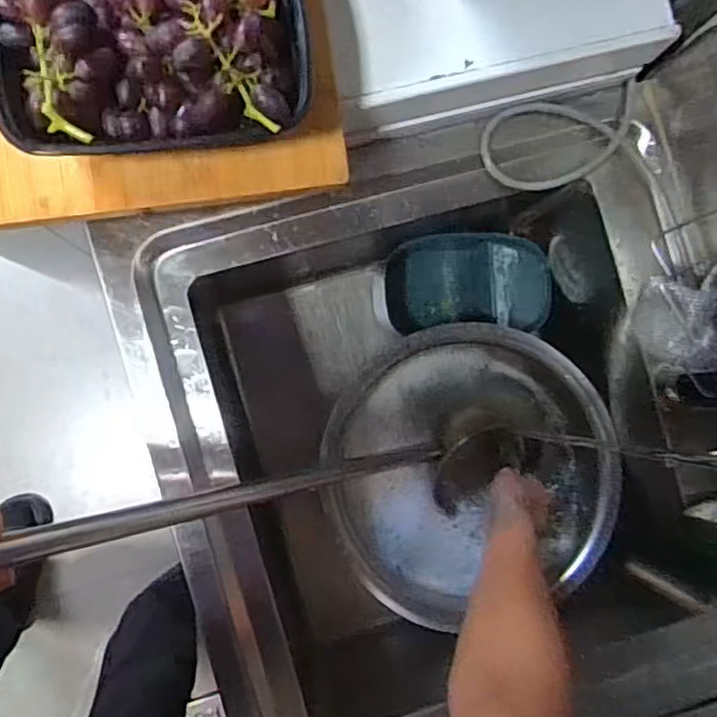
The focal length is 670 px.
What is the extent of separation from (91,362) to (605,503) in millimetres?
1057

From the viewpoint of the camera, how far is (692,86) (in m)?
0.645

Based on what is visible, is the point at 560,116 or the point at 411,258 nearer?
the point at 560,116

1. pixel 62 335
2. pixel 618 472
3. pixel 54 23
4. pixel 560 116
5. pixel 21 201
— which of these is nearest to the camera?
pixel 54 23

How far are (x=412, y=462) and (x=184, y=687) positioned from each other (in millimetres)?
416

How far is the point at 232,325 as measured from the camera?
0.833m

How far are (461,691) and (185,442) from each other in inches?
12.34

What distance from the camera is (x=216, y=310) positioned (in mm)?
824

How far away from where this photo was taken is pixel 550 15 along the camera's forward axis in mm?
559

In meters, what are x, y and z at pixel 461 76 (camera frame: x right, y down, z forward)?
(0.084, -0.231, 0.549)

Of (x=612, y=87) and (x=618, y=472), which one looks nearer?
(x=612, y=87)

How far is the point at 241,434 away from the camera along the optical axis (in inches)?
32.85

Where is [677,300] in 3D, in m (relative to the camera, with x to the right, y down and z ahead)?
(0.231, -0.042, 0.485)

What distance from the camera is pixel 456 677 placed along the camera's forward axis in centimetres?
52.8

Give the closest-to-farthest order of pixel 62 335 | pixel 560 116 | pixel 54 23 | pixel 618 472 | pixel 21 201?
1. pixel 54 23
2. pixel 21 201
3. pixel 560 116
4. pixel 618 472
5. pixel 62 335

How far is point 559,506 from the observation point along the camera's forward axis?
2.756ft

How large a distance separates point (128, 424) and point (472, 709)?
1112mm

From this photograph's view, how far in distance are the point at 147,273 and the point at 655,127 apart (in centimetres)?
51.4

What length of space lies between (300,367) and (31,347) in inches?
32.09

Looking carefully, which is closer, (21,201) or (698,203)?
(21,201)

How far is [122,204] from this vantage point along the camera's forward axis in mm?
503

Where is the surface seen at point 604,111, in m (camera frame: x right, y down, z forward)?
(0.241, -0.242, 0.655)

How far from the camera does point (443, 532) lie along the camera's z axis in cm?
81.7
